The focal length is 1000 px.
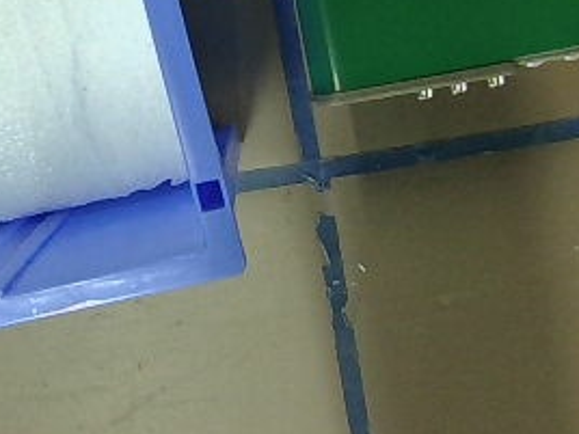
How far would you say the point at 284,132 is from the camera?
47.8 centimetres

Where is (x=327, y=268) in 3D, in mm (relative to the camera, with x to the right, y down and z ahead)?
(18, 25, 494)

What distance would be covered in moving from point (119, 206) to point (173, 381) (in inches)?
4.25

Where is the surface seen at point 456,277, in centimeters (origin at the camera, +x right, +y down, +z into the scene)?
(7.9, 2.8, 49.6)

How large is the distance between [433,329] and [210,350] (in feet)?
0.35

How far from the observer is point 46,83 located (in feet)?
1.42

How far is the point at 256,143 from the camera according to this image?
0.48 metres

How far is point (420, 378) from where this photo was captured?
50.7 centimetres

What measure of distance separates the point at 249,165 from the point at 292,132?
2.6cm

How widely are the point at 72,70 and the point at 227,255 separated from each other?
140 mm

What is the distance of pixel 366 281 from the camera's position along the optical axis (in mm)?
495

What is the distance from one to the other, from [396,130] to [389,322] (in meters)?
0.09

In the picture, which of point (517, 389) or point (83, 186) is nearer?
point (83, 186)

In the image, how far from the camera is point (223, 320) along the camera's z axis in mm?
498

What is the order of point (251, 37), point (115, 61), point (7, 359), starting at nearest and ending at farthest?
point (115, 61)
point (251, 37)
point (7, 359)

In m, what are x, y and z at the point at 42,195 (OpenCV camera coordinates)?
(-0.111, -0.009, 0.443)

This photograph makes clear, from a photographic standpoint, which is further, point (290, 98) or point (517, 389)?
point (517, 389)

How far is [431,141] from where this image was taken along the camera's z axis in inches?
18.95

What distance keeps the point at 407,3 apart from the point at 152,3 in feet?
0.38

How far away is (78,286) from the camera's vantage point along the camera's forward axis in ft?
1.14

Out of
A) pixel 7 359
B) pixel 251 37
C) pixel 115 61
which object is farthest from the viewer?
pixel 7 359

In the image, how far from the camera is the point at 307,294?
0.50 m

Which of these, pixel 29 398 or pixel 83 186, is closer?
pixel 83 186
